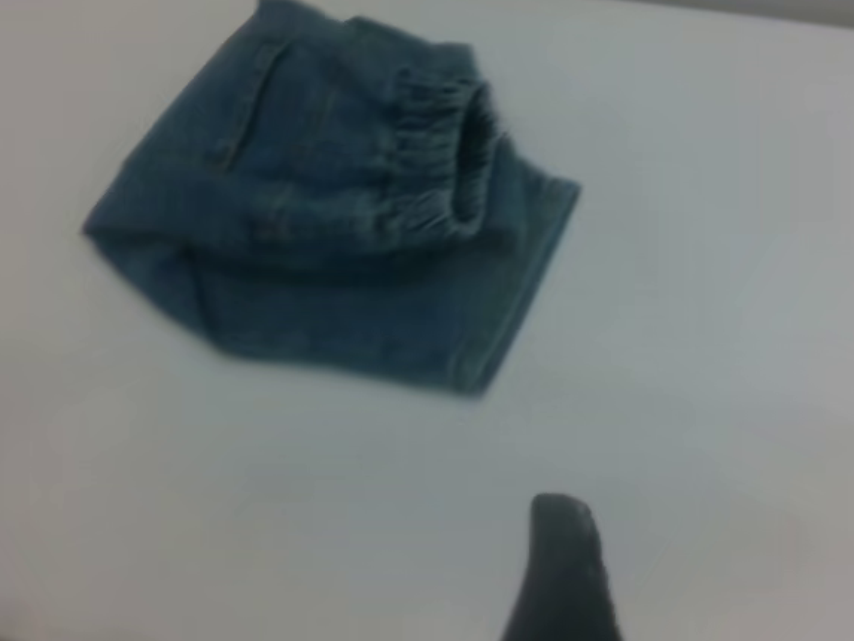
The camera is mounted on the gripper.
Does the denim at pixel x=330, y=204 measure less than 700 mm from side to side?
yes
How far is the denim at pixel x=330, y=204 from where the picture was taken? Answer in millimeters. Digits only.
549
